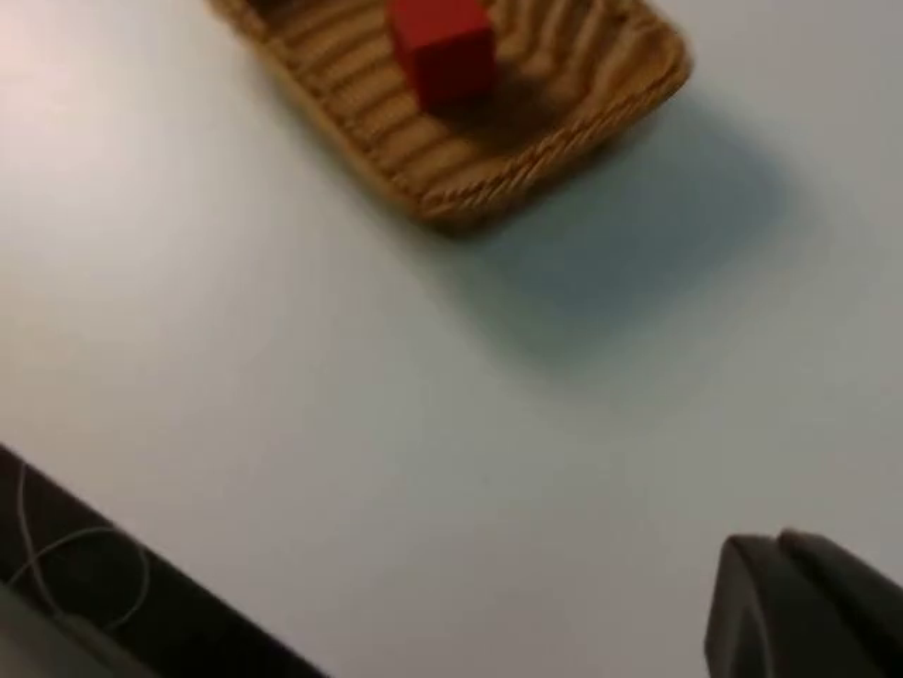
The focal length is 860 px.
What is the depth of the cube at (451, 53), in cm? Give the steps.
Real size: about 6.1 cm
Edge pixels: (395, 57), (494, 50)
Size in the image = sqrt((494 - 395)^2 + (57 - 50)^2) = 99 px
Distance from the camera = focal length * real size / size in the image = 860 * 6.1 / 99 = 53.0 cm
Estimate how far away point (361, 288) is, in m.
0.478
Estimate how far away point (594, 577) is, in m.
0.400
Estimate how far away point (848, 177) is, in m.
0.512
